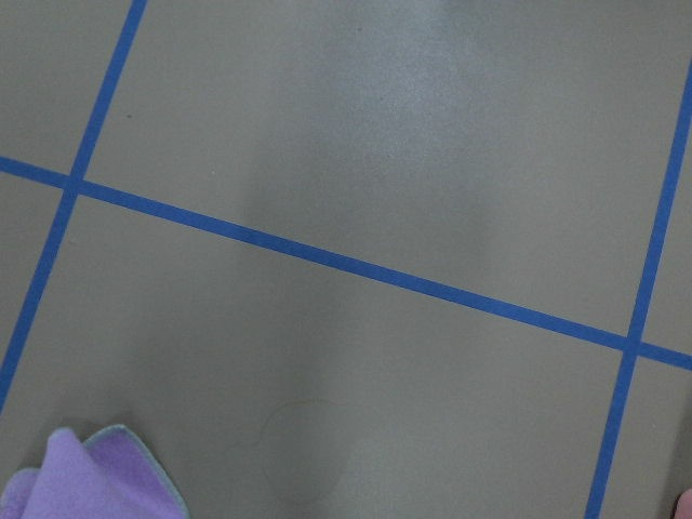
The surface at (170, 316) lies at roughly 33.4 centimetres from the camera.
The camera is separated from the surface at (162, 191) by 34.1 centimetres.
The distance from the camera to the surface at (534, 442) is 33.5 centimetres.
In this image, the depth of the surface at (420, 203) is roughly 34.6 centimetres.
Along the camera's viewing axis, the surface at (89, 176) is 34.0 centimetres out.
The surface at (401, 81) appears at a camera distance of 35.3 centimetres.
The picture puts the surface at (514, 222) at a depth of 34.7 centimetres.
